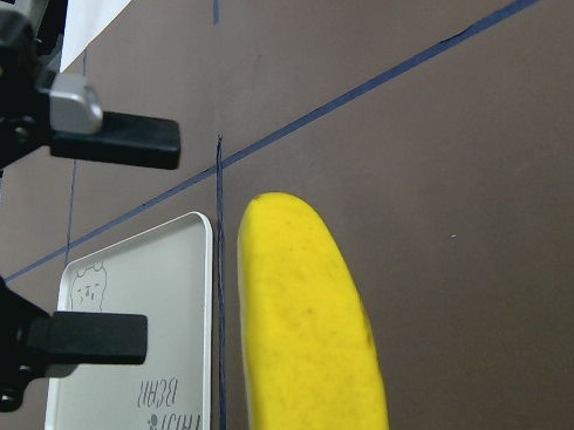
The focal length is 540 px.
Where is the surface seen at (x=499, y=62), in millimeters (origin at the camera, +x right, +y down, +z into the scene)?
(155, -112, 399)

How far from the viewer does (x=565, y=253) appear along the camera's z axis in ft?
1.126

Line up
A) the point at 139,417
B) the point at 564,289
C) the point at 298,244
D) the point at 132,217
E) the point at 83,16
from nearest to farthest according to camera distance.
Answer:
the point at 298,244
the point at 564,289
the point at 139,417
the point at 132,217
the point at 83,16

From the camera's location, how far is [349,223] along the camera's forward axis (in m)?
0.469

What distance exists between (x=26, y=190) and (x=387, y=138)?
35.02 inches

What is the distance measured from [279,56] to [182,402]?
387 millimetres

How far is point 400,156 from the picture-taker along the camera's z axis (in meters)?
0.446

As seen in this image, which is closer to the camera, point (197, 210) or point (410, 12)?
point (410, 12)

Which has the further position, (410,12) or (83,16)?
(83,16)

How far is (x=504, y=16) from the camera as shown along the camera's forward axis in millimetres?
403

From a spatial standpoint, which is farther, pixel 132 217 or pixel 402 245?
pixel 132 217

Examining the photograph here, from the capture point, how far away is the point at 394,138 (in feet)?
1.486

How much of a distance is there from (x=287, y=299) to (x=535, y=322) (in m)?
0.264

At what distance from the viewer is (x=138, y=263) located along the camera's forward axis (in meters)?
0.709

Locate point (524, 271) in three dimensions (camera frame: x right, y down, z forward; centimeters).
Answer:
(15.3, 3.6, 35.8)

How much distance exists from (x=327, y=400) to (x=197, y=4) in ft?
2.335

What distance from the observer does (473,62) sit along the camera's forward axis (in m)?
0.414

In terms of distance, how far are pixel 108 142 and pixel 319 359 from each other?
0.124 m

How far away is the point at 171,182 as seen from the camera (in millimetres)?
692

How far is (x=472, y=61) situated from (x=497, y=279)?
166 millimetres

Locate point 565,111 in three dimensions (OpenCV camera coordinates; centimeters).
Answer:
(18.1, -6.8, 35.9)

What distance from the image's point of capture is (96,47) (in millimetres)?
979

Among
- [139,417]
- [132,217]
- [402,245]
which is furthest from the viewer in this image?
[132,217]
